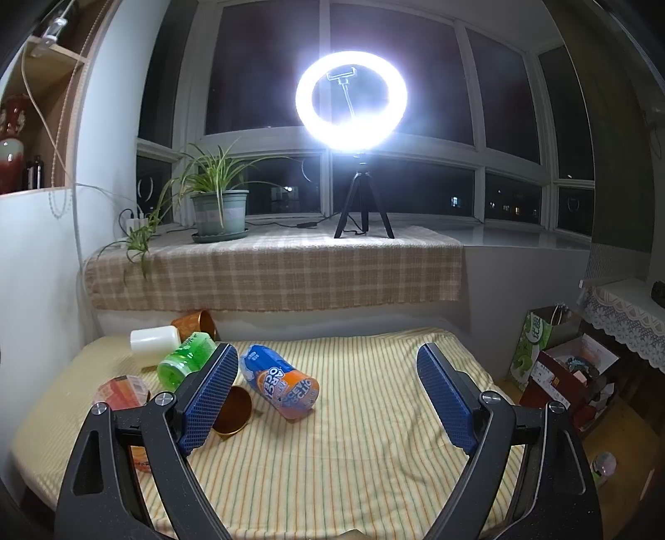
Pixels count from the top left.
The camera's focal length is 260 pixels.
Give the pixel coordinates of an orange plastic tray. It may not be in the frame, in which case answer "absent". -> absent
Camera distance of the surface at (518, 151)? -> 1.17 m
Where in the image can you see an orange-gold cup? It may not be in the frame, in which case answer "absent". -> (232, 411)
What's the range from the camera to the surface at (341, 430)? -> 0.28 m
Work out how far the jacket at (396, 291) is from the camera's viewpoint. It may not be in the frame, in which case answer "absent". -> absent
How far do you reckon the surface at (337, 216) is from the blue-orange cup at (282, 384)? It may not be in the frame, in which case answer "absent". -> 0.98 m
